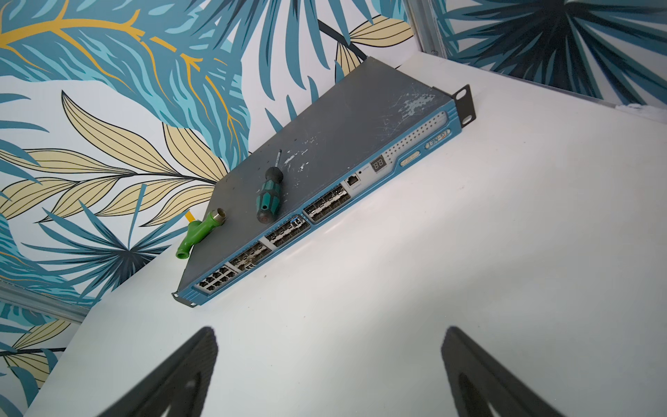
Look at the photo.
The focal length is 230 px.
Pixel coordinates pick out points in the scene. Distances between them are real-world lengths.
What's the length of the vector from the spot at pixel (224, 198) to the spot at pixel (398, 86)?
roughly 0.372 metres
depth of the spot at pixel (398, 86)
roughly 0.328 metres
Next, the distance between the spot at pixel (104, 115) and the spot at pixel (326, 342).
roughly 0.590 metres
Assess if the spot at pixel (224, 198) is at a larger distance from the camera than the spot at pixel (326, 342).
yes
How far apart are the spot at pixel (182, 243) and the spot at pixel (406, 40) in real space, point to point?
roughly 0.571 metres
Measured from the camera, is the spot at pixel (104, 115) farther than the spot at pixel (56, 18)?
yes
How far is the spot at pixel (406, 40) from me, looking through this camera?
roughly 0.487 metres
